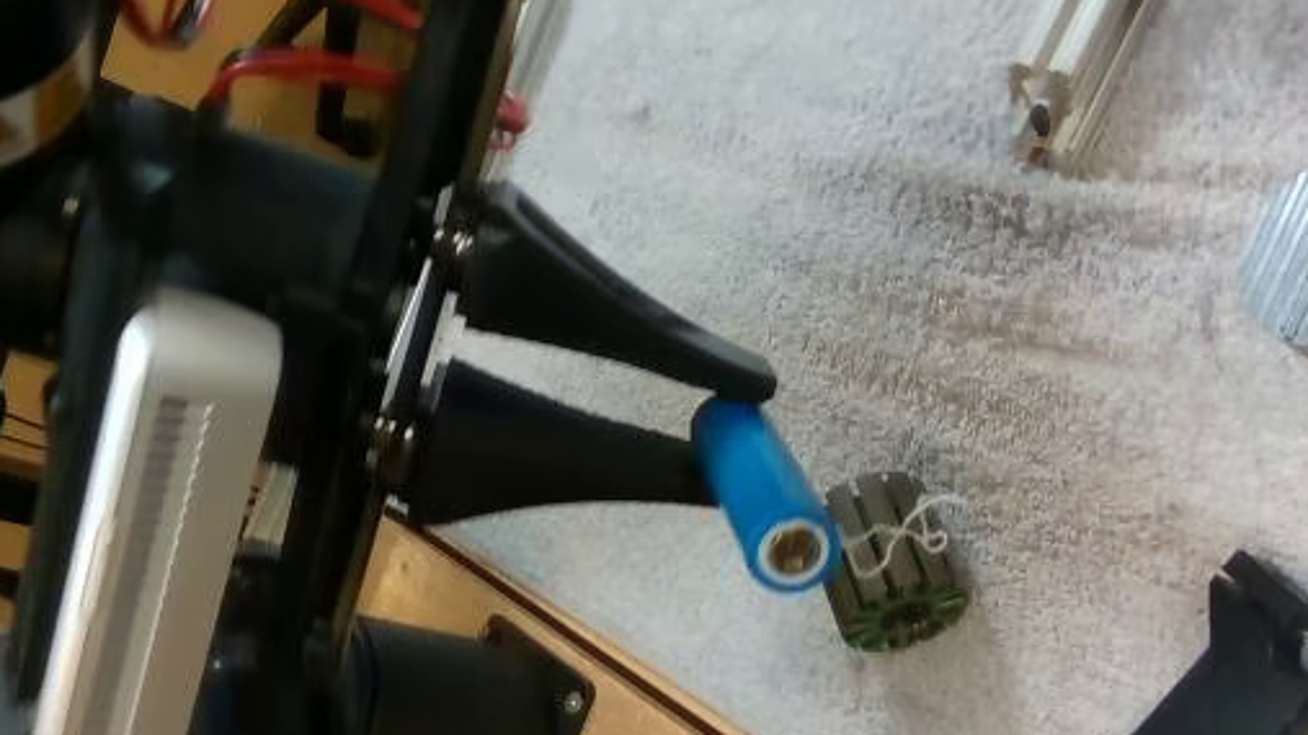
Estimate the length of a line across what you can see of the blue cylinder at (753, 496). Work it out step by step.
Actual span ≈ 1.8 cm
Edges: (724, 512), (804, 471)
Span in the image = √((804 − 724)² + (512 − 471)²) = 90 px
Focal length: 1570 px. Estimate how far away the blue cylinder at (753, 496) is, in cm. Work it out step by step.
Depth = focal length × actual span ÷ span in the image = 1570 × 1.8 ÷ 90 = 31.4 cm
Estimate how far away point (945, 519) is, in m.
0.491
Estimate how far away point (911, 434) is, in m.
0.509
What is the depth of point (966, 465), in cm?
48.9
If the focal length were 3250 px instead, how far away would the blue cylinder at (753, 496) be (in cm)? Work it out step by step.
Depth = focal length × actual span ÷ span in the image = 3250 × 1.8 ÷ 90 = 65.0 cm
